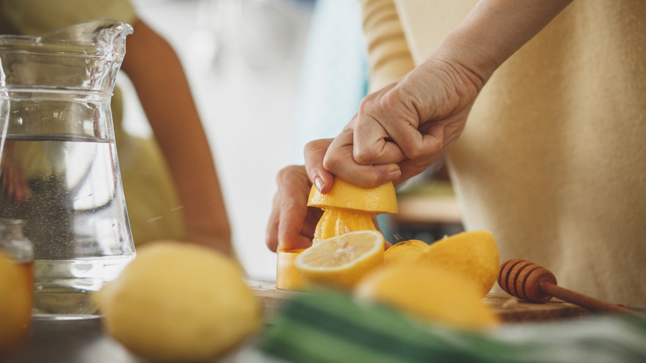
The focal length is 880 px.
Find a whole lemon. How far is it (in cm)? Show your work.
Location: (427, 294)
Edge pixels: (362, 279), (497, 317)
Span in pixels = √((497 - 362)² + (317 - 279)²) = 140 px
Physical span ≈ 8.0 cm
Depth = focal length · physical span / span in pixels = 880 · 8.0 / 140 = 50.3 cm
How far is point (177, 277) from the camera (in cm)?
52.0
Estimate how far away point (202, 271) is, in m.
0.526
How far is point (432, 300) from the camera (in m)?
0.498
